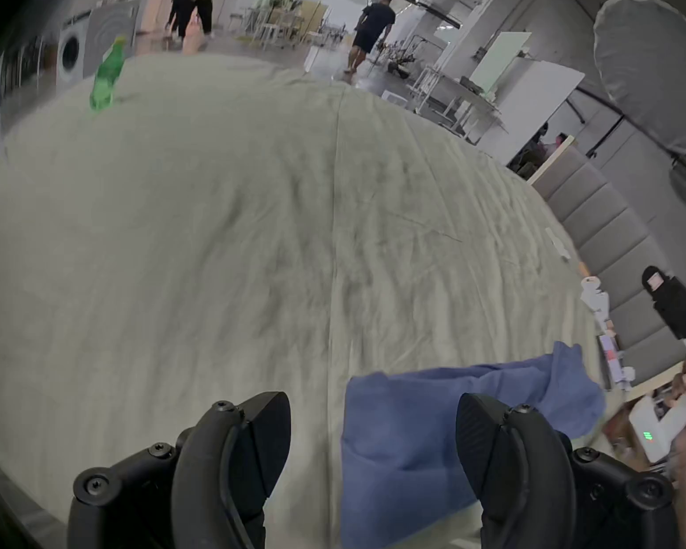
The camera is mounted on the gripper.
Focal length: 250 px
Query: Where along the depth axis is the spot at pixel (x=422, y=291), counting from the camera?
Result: 10.5in
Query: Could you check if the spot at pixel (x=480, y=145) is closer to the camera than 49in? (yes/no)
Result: no
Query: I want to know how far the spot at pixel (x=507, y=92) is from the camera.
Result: 96.5in
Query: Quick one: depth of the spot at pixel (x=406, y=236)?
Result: 12.4in
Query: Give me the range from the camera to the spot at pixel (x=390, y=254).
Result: 11.1in
